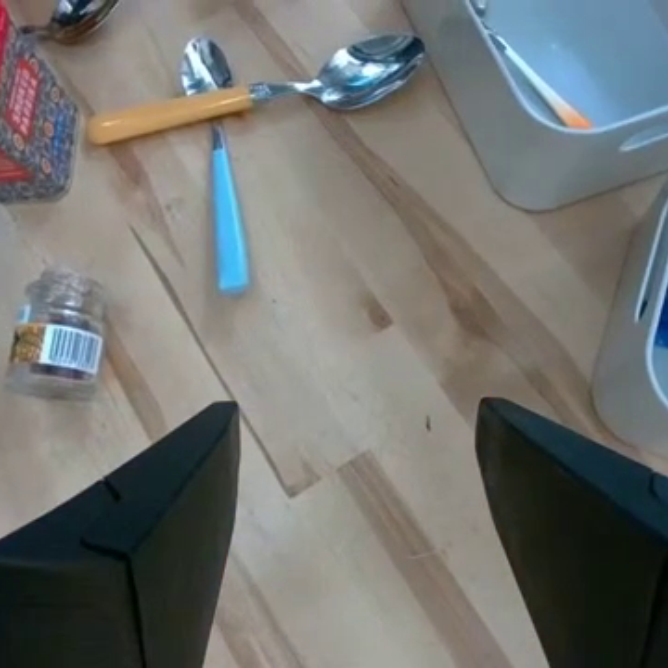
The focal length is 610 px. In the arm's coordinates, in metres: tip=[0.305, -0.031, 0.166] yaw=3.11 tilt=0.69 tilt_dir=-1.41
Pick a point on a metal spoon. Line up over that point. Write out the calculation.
Metal spoon: at (373, 65)
Where the gripper would land: (397, 492)
Error right in the picture ≈ -0.004 m
Error up in the picture ≈ 0.216 m
Picture right, in the arm's axes = (cos(yaw), sin(yaw)) = (cos(3.11), sin(3.11)) = (-1.000, 0.032)
Picture up, in the arm's axes = (-sin(yaw), cos(yaw)) = (-0.032, -1.000)
Move = error right × picture right + error up × picture up = -0.004 × (-1.000, 0.032) + 0.216 × (-0.032, -1.000) = (-0.003, -0.216) m
Target = tip + move = (0.305, -0.031) + (-0.003, -0.216) = (0.302, -0.247) m
Distance to move = √((-0.003)² + (-0.216)²) = 0.216 m
Lined up before the move (within 0.02 m)? 0.216 ≥ 0.02, so no
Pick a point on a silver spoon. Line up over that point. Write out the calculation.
Silver spoon: at (54, 30)
Where the gripper would land: (397, 492)
Error right in the picture ≈ -0.194 m
Error up in the picture ≈ 0.268 m
Picture right, in the arm's axes = (cos(yaw), sin(yaw)) = (cos(3.11), sin(3.11)) = (-1.000, 0.032)
Picture up, in the arm's axes = (-sin(yaw), cos(yaw)) = (-0.032, -1.000)
Move = error right × picture right + error up × picture up = -0.194 × (-1.000, 0.032) + 0.268 × (-0.032, -1.000) = (0.185, -0.274) m
Target = tip + move = (0.305, -0.031) + (0.185, -0.274) = (0.490, -0.305) m
Distance to move = √(0.185² + (-0.274)²) = 0.331 m
Lined up before the move (within 0.02 m)? 0.331 ≥ 0.02, so no
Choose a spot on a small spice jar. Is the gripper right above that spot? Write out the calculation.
Small spice jar: at (54, 355)
Where the gripper would land: (397, 492)
Error right in the picture ≈ -0.147 m
Error up in the picture ≈ 0.056 m
Picture right, in the arm's axes = (cos(yaw), sin(yaw)) = (cos(3.11), sin(3.11)) = (-1.000, 0.032)
Picture up, in the arm's axes = (-sin(yaw), cos(yaw)) = (-0.032, -1.000)
Move = error right × picture right + error up × picture up = -0.147 × (-1.000, 0.032) + 0.056 × (-0.032, -1.000) = (0.145, -0.061) m
Target = tip + move = (0.305, -0.031) + (0.145, -0.061) = (0.450, -0.092) m
Distance to move = √(0.145² + (-0.061)²) = 0.157 m
Lined up (within 0.02 m)? 0.157 ≥ 0.02, so no
